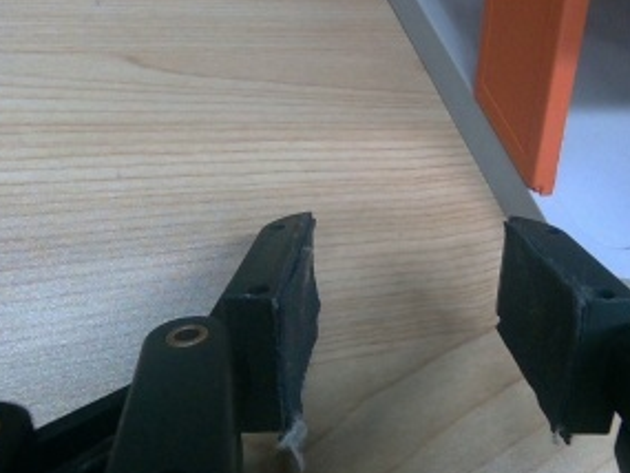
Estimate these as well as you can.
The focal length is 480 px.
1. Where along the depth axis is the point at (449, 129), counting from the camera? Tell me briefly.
150 millimetres.
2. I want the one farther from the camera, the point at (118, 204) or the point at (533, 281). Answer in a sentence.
The point at (118, 204) is more distant.
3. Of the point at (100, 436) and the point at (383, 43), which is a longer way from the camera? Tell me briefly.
The point at (383, 43), I'd say.
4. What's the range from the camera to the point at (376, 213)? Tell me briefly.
128 millimetres.
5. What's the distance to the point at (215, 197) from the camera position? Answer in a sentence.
The depth is 121 millimetres.
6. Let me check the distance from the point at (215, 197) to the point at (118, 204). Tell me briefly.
Estimated: 22 millimetres.
